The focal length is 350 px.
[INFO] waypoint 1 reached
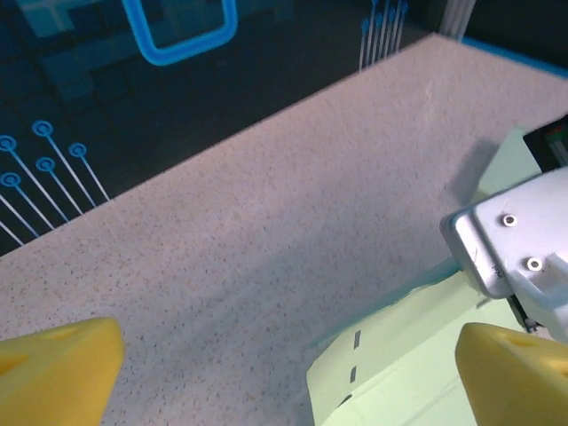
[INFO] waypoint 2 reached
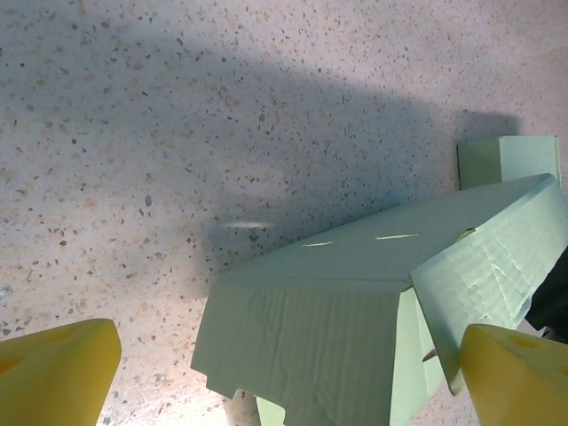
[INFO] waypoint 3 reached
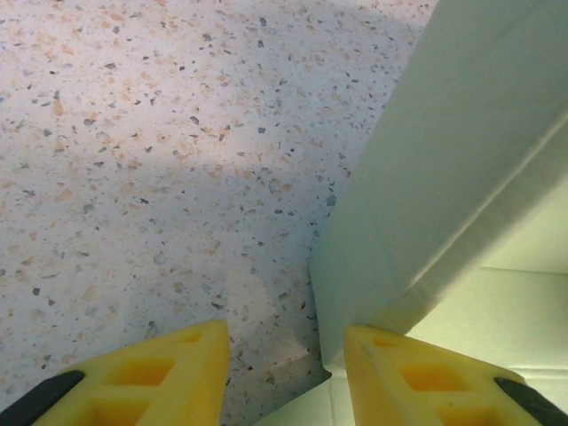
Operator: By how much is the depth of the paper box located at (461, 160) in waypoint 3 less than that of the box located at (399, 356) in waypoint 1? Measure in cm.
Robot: 22.6 cm.
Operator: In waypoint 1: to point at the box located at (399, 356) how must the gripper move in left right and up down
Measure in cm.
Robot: 9.3 cm to the right, then 16.4 cm down.
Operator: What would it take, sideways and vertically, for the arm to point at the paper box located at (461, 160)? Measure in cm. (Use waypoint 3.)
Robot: 3.0 cm to the right, then 5.3 cm up.
